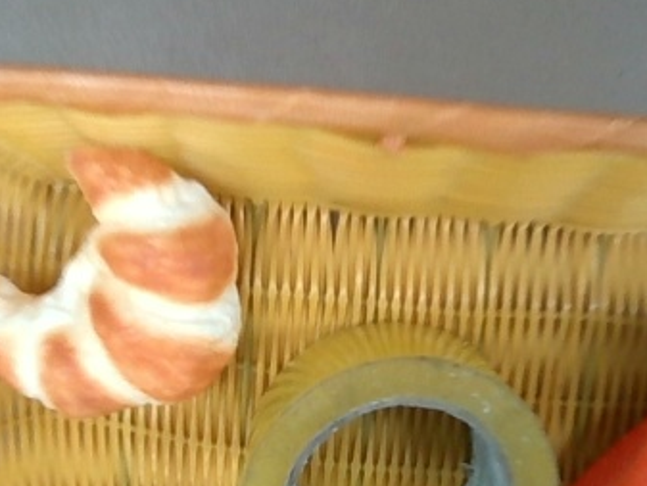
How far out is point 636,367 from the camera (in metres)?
0.294

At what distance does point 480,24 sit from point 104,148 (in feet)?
0.462

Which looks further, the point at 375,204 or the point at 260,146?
the point at 375,204

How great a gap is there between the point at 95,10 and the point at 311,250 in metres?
0.117

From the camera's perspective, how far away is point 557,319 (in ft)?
0.961

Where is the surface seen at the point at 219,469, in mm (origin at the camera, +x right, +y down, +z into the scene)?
(-43, 94, 299)

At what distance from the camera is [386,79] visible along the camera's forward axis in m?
0.283

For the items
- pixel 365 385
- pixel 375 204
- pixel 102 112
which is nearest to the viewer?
pixel 102 112

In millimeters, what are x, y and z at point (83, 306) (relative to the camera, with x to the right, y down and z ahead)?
(-81, 21, 248)

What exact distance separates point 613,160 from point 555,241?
64 millimetres

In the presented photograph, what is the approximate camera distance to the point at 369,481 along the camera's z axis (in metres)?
0.303

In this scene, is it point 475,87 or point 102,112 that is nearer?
point 102,112

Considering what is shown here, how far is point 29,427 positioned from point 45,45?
0.147 metres

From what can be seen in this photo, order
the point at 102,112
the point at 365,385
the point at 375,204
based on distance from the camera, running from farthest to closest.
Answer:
the point at 375,204 → the point at 365,385 → the point at 102,112

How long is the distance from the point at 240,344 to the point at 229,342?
3.4 cm

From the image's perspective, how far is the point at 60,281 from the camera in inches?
11.11

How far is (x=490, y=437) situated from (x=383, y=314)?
0.213ft

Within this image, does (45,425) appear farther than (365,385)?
Yes

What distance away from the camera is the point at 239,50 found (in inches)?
11.01

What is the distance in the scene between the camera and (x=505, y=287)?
0.290 meters

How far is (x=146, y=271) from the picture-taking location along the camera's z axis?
238 millimetres

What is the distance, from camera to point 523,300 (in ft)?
0.952

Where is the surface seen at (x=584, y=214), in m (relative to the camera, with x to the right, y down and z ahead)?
(0.092, -0.010, 0.271)
